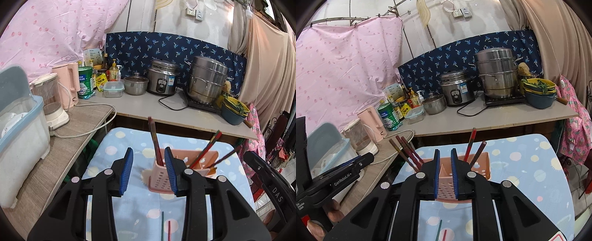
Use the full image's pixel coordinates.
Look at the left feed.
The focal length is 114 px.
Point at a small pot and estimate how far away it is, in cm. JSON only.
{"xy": [135, 85], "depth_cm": 77.7}
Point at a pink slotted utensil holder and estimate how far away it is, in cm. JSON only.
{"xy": [163, 177], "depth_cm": 26.0}
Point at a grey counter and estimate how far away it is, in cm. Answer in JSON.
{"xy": [148, 107], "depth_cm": 69.6}
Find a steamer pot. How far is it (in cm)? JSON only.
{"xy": [207, 79], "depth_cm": 64.6}
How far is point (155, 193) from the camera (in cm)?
30.6
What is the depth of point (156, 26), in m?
0.85
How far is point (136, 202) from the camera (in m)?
0.28
